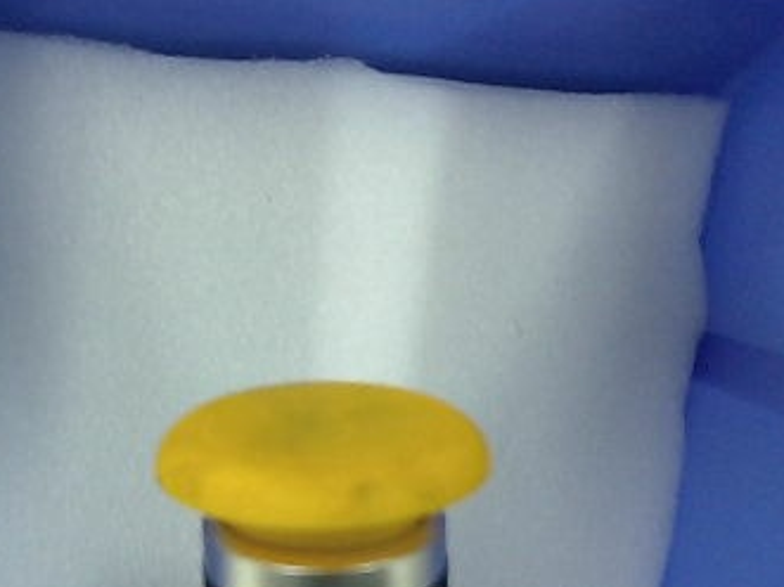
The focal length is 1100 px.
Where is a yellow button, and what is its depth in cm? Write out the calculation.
Position in the image: (323, 469)
Edges: (157, 471), (489, 471)
Size in the image = 489 - 157 = 332 px
Physical size ~ 4.3 cm
Depth = focal length * physical size / size in the image = 1100 * 4.3 / 332 = 14.2 cm
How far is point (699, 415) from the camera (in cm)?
26.1
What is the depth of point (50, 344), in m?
0.255
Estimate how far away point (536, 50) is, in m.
0.243
